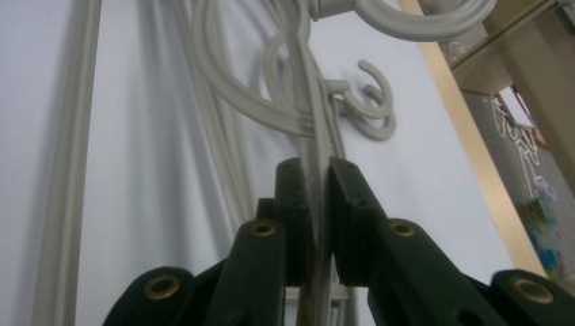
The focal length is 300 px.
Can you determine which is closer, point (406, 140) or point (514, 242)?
point (406, 140)

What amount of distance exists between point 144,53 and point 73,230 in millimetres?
130

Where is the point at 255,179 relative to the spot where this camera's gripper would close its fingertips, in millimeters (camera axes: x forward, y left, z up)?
(100, 31, -6)

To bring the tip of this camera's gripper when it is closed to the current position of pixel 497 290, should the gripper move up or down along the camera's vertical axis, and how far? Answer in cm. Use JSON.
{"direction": "down", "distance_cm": 1.7}

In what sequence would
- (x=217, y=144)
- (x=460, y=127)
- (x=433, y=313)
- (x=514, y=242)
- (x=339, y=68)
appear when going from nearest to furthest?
(x=433, y=313) → (x=217, y=144) → (x=339, y=68) → (x=514, y=242) → (x=460, y=127)

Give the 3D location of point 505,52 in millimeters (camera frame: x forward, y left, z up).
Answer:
(1469, -1097, 555)

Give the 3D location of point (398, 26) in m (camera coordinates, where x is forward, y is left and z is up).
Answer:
(0.098, -0.037, 0.046)

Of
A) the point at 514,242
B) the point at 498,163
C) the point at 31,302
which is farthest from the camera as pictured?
the point at 498,163

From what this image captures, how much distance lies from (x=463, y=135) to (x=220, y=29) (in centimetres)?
33.8

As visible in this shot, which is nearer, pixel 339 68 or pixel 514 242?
pixel 339 68

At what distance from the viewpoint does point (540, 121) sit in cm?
134.5

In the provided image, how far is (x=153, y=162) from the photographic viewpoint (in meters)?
0.188

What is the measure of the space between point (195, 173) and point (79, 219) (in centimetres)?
6.9

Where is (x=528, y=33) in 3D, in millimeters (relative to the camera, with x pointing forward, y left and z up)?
(1373, -1132, 607)

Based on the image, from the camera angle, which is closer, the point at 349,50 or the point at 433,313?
the point at 433,313

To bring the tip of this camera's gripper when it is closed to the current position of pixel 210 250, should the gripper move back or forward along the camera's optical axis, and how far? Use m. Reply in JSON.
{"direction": "forward", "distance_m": 0.070}

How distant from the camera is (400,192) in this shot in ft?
0.904

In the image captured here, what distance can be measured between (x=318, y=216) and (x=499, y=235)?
32.5cm

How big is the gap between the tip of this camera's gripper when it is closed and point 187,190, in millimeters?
107

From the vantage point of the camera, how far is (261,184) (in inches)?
8.44

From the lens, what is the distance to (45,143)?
0.166m

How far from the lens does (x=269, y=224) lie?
0.226ft

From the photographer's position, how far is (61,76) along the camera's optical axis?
18.3 cm

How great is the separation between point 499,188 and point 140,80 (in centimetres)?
43.8

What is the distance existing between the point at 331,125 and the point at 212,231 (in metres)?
0.134

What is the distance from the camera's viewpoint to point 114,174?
175mm

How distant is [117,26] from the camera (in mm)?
213
